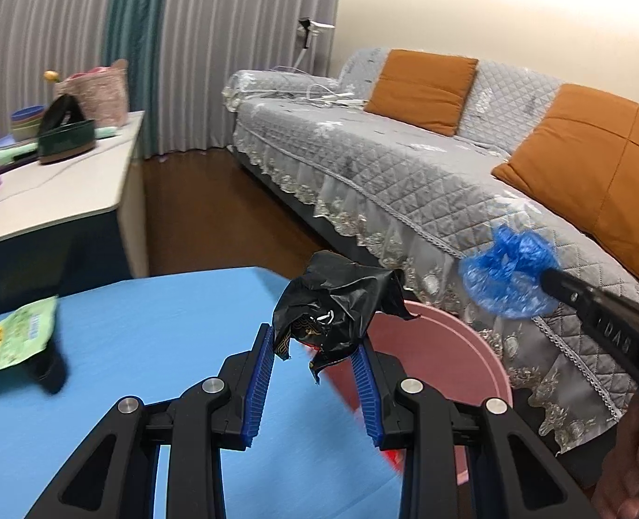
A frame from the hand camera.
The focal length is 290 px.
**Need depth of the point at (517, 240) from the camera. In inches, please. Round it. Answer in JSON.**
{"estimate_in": 7}

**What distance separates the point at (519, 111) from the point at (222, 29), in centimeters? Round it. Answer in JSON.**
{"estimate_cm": 187}

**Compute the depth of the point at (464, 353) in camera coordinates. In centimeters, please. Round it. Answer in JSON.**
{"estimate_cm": 34}

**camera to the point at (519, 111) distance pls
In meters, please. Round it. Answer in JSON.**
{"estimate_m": 0.81}

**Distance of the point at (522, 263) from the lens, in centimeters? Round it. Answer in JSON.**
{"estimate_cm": 17}

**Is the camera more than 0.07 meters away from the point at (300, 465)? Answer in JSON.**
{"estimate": true}

